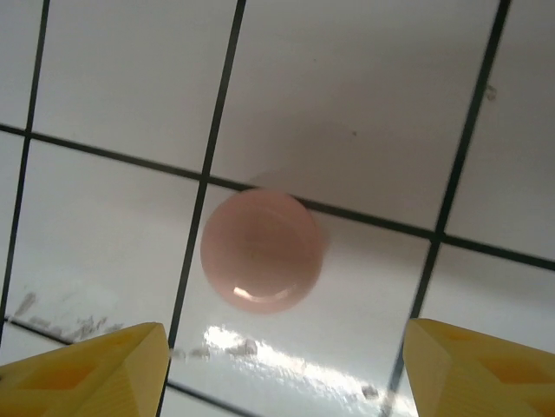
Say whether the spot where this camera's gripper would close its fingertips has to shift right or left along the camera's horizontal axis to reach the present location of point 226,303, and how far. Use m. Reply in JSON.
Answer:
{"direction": "left", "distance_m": 0.025}

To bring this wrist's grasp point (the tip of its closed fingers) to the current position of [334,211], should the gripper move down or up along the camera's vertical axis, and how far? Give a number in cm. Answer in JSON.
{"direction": "up", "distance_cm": 3.5}

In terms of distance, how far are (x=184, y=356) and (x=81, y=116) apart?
125mm

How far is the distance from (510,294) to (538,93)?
7.4 cm

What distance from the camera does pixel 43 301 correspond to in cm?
17.7

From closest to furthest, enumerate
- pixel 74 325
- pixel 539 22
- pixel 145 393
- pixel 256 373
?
pixel 145 393
pixel 539 22
pixel 256 373
pixel 74 325

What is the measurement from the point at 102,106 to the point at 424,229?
155 millimetres

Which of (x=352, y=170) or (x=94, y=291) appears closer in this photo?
(x=352, y=170)

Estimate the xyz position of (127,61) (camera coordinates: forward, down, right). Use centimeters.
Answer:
(15.8, -7.0, -6.9)

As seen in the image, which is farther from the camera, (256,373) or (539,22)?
(256,373)

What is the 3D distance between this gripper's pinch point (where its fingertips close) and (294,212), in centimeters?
5.0

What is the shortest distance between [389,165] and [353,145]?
0.053ft

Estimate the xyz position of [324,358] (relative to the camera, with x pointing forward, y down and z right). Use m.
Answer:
(0.145, 0.062, 0.020)

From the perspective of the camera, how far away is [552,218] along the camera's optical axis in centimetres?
12.3

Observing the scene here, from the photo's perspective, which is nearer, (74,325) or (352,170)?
(352,170)

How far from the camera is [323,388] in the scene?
0.479ft

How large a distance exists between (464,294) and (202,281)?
0.11 metres

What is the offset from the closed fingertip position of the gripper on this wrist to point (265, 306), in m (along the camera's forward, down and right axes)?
(0.043, 0.003, -0.007)

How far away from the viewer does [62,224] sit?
172 mm

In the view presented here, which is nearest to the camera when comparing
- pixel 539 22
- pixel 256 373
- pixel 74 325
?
pixel 539 22

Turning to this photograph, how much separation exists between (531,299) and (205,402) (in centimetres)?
14.4

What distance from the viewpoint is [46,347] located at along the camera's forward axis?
17.9 centimetres

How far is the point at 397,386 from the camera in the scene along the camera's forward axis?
0.14 m

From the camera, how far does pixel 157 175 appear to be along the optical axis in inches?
6.21

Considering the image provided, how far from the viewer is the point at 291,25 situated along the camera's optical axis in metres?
0.14

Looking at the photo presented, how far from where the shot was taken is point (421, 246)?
5.26 inches

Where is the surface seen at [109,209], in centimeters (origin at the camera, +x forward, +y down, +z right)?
(16.5, -0.1, -8.1)
